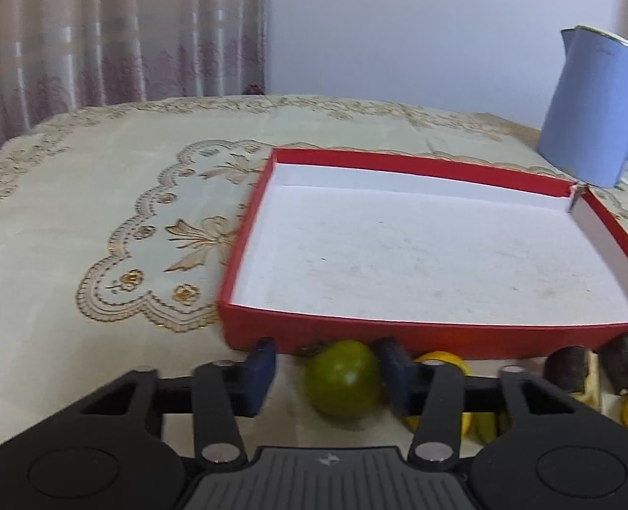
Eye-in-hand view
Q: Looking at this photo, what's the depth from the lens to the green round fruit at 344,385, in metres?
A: Approx. 0.144 meters
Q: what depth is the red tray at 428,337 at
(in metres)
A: Approx. 0.165 meters
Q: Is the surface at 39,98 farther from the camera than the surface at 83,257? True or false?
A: True
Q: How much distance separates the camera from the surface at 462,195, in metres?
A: Approx. 0.317 meters
